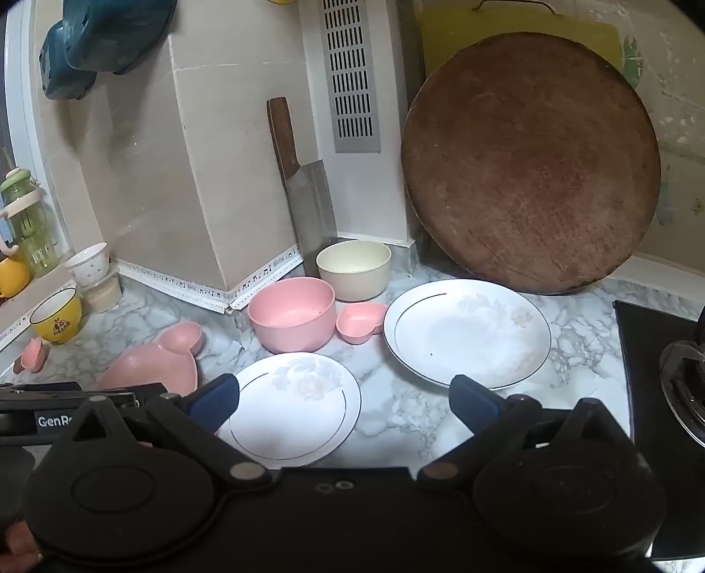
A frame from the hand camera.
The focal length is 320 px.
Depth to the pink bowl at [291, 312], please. 0.475 m
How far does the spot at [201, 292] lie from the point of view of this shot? 0.450 m
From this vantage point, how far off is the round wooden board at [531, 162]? 0.348 m
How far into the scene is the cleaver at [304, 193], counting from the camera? 0.475 m
